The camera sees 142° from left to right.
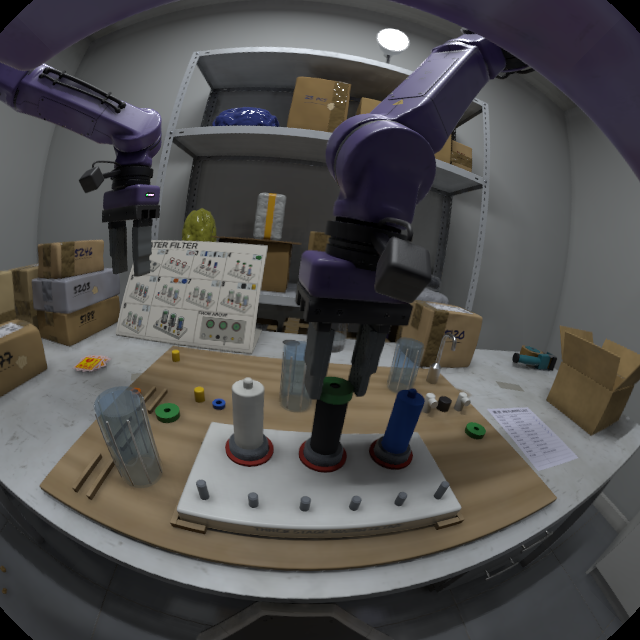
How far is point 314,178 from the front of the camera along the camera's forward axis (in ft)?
3.31

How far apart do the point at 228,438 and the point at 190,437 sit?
0.224 feet

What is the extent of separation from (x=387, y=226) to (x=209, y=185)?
1.10 m

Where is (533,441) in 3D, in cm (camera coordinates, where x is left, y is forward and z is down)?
(-42.5, 35.1, 24.2)

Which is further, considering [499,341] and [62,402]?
[499,341]

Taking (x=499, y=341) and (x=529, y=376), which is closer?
(x=529, y=376)

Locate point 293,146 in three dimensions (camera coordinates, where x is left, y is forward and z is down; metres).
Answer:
(0.099, 0.816, -0.649)

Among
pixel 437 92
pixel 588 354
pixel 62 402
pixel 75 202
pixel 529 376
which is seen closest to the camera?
pixel 437 92

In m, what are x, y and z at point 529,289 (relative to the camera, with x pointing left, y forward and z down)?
(-1.309, 1.241, -0.191)

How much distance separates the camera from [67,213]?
89.2 cm

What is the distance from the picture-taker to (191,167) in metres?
0.94

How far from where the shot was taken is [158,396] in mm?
360

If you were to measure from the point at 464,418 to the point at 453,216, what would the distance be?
1044 mm

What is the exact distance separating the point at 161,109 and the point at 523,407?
1853 mm

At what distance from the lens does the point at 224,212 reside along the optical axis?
101.8 centimetres

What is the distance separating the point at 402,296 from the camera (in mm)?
132

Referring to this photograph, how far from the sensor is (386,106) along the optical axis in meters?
0.17

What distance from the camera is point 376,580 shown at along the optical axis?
153 mm

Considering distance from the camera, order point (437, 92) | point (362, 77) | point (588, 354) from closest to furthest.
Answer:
1. point (437, 92)
2. point (588, 354)
3. point (362, 77)

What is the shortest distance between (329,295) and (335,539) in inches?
9.38

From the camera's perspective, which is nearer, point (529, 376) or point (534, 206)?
point (529, 376)

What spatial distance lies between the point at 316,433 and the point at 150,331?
1.873ft

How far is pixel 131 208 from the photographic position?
26.6cm
